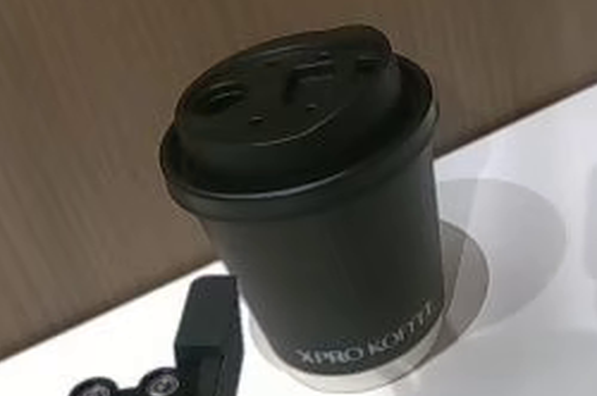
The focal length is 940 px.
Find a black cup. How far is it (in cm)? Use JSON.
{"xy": [297, 149], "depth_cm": 26.5}
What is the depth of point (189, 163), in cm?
27.9
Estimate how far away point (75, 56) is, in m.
0.35
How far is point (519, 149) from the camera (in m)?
0.42
